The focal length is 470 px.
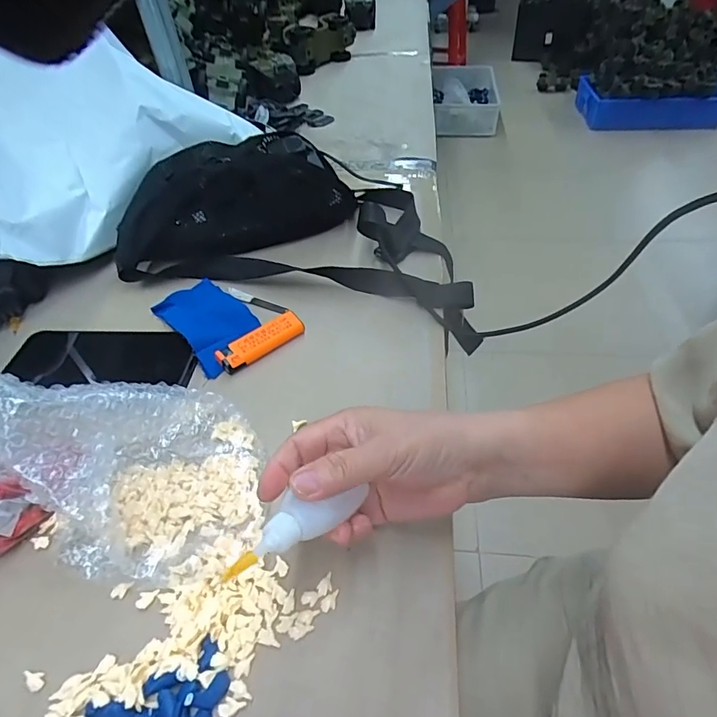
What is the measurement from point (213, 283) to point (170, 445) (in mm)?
233

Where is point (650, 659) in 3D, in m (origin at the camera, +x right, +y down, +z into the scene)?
(0.122, 0.126, 0.195)

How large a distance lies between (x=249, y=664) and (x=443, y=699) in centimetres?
10.5

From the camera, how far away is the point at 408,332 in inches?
17.49

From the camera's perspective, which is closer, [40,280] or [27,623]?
[27,623]

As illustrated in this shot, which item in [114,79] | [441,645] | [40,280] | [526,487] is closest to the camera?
[441,645]

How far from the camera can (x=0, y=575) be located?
0.295 meters

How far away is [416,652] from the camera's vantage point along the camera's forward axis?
0.259 metres

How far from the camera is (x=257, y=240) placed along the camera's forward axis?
1.737 ft

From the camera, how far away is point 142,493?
1.060 ft

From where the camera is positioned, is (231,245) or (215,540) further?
(231,245)

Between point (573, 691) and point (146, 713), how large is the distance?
23.1 centimetres

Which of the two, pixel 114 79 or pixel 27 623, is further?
pixel 114 79

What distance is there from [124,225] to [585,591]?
1.823 feet

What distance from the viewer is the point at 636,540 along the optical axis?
229mm

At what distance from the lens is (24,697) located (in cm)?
25.2

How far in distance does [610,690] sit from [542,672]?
0.155 meters

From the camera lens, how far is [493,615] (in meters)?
0.395

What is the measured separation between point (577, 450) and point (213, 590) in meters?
0.239

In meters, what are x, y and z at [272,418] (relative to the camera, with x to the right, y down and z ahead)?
(-0.066, 0.047, 0.363)

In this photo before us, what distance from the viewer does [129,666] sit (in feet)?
0.844

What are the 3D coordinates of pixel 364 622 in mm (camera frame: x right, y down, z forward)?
(4, 151, 268)

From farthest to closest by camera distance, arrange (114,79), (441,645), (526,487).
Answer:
(114,79) → (526,487) → (441,645)
